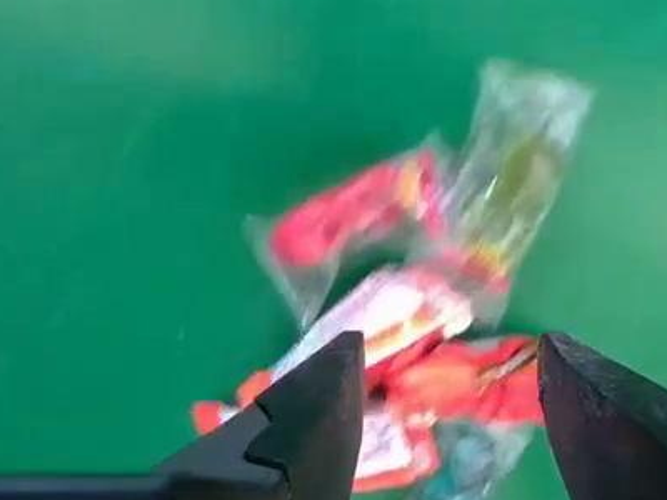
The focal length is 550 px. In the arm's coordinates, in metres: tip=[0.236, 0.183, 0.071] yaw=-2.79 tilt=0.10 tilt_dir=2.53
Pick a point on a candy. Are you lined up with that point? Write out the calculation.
Candy: at (409, 330)
Going straight down, the gripper lands at: (437, 240)
Gap right in the image ≈ -0.009 m
Gap up in the image ≈ -0.028 m
Image right, in the arm's axes = (cos(yaw), sin(yaw)) = (cos(-2.79), sin(-2.79)) = (-0.939, -0.344)
Image up, in the arm's axes = (-sin(yaw), cos(yaw)) = (0.344, -0.939)
Move = gap right · image right + gap up · image up = -0.009 · (-0.939, -0.344) + (-0.028) · (0.344, -0.939) = (-0.001, 0.029) m
Goal = tip + move = (0.236, 0.183) + (-0.001, 0.029) = (0.235, 0.212) m
Distance to move = √((-0.001)² + 0.029²) = 0.029 m
Lined up (within 0.02 m)? 0.029 ≥ 0.02, so no
